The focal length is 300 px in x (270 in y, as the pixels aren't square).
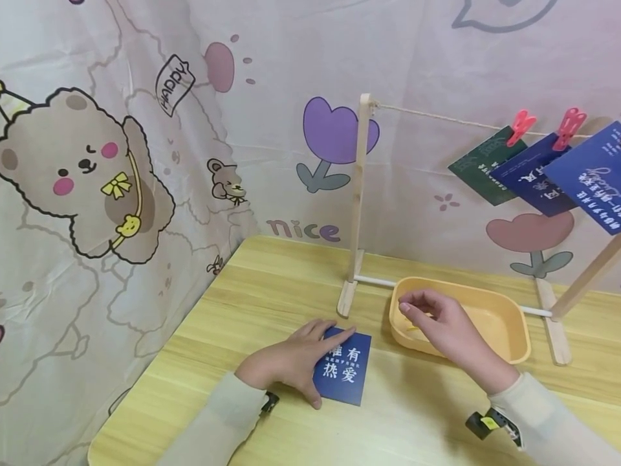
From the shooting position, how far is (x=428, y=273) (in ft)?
2.310

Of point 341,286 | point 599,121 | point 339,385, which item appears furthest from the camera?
point 341,286

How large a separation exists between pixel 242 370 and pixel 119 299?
0.239 m

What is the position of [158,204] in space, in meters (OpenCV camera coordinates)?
(-0.272, -0.058, 0.549)

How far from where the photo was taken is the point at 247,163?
65.9 cm

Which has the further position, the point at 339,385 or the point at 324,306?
the point at 324,306

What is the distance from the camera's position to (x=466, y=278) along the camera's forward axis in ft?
2.298

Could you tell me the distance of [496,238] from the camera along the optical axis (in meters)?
0.622

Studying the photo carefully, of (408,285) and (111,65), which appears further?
(408,285)

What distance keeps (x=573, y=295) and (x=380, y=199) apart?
409 millimetres

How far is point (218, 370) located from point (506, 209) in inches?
25.27

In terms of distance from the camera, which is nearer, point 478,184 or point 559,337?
point 478,184

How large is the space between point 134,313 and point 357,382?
416 mm

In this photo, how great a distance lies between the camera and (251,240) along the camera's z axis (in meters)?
0.848

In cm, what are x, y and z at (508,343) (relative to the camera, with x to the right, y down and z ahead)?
(38.5, 23.9, 57.0)

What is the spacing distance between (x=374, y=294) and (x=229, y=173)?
1.474 ft

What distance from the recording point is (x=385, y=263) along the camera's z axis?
0.754m

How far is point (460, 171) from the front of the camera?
441 mm

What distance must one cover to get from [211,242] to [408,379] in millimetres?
523

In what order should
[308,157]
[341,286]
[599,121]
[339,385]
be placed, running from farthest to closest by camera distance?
1. [341,286]
2. [308,157]
3. [339,385]
4. [599,121]

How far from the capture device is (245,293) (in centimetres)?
71.3

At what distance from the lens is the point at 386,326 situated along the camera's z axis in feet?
2.043

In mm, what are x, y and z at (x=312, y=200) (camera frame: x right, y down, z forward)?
(5, -86, 708)
